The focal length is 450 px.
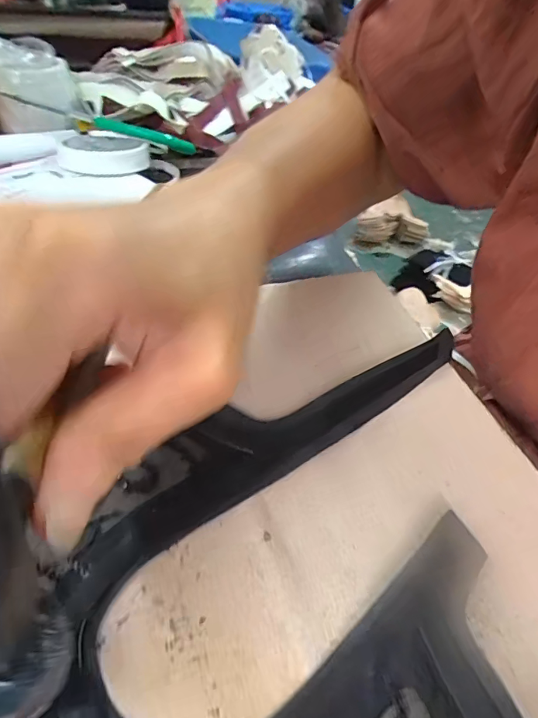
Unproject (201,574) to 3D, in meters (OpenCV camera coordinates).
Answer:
(-0.026, 0.082, 0.172)

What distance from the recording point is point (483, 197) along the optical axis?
0.856 feet

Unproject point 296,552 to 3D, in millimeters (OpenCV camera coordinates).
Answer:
(11, 77, 181)

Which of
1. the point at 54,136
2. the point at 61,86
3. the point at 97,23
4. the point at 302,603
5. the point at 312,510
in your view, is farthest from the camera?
the point at 97,23

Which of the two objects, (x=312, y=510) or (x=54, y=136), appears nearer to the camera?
(x=312, y=510)

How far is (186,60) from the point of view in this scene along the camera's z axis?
1.742 ft

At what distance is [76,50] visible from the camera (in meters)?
1.72

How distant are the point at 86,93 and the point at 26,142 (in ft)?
0.53

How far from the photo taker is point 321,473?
20.6 cm

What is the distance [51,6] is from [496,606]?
1894 mm

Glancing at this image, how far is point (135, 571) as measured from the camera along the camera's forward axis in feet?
0.56

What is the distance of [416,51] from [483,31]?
1.65 inches

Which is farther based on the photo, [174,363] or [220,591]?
[220,591]

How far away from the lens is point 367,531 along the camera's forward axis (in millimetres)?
189

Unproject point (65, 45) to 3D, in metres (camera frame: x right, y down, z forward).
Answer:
(-0.771, -1.188, 1.719)

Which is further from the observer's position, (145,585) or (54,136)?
(54,136)

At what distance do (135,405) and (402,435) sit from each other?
0.498 feet

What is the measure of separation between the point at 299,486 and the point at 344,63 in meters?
0.23

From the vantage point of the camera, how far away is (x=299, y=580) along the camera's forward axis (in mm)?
173

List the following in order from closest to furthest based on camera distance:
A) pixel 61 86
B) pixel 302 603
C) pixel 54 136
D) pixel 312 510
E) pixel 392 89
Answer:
pixel 302 603 < pixel 312 510 < pixel 392 89 < pixel 54 136 < pixel 61 86

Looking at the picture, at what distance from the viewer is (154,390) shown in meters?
0.12

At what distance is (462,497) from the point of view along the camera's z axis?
202 millimetres

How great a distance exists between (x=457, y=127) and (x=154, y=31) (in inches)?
70.49
